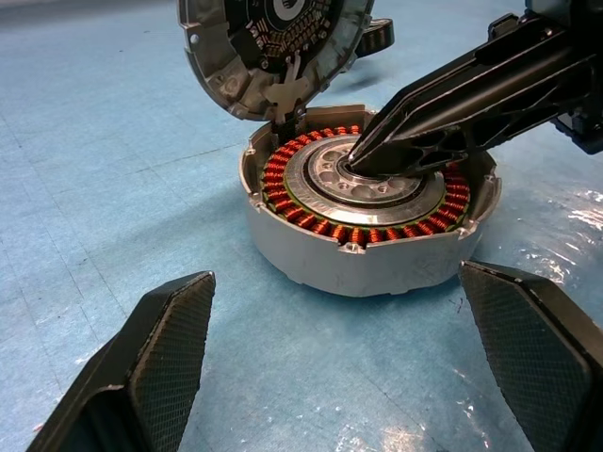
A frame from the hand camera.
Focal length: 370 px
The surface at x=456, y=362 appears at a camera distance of 11.2 centimeters.
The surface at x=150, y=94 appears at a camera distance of 24.9 centimeters.
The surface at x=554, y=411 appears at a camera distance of 6.7 centimeters.
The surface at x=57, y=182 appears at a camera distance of 18.0 centimeters.
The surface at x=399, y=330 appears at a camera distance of 12.1 centimeters.
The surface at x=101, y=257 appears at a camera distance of 14.6 centimeters.
